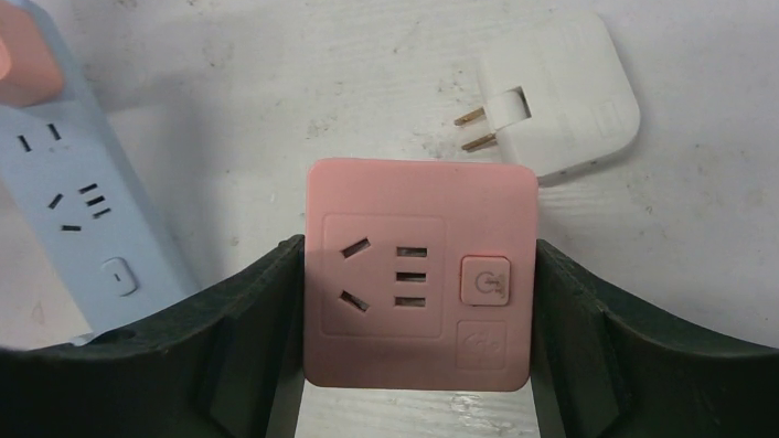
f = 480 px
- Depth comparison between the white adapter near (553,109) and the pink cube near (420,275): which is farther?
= white adapter
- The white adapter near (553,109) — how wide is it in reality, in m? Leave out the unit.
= 0.075
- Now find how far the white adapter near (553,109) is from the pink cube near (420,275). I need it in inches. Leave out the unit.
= 4.2
